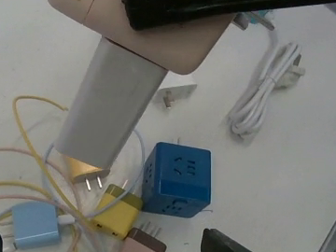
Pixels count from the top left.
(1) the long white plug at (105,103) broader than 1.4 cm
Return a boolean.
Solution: true
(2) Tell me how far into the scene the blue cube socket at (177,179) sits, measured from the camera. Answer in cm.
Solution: about 36.1 cm
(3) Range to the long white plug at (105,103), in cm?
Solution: about 14.3 cm
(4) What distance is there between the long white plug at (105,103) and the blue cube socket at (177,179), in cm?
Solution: about 22.9 cm
